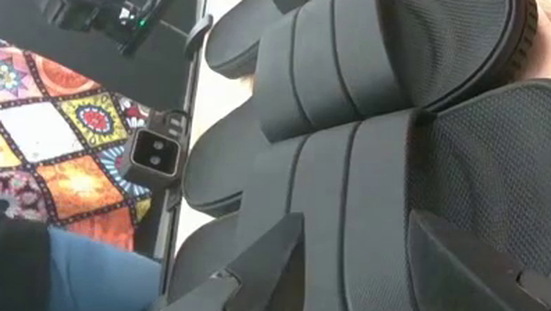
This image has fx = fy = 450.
Input: Which one is more in the foreground, pixel (415, 201) or pixel (322, 41)?
Options: pixel (322, 41) | pixel (415, 201)
Output: pixel (415, 201)
Input: Which is farther out, pixel (541, 215) or pixel (226, 88)?
Options: pixel (541, 215) | pixel (226, 88)
Output: pixel (226, 88)
Input: Guess how far pixel (75, 187) is from the lens.
Options: 110.5 cm | 439.3 cm | 220.3 cm | 876.0 cm
Output: 220.3 cm
Input: Measure how far pixel (415, 201) and pixel (256, 267) are from each other.
Options: 4.2 cm | 2.0 cm | 9.2 cm
Output: 9.2 cm
Input: How far away does pixel (61, 149) sit from the point where this was shot?
Options: 226.8 cm | 679.4 cm | 1175.8 cm | 392.6 cm
Output: 226.8 cm
Input: How far away does pixel (256, 267) sit from the point where this was shot?
Options: 11.2 cm | 3.3 cm | 7.5 cm | 5.0 cm
Output: 7.5 cm
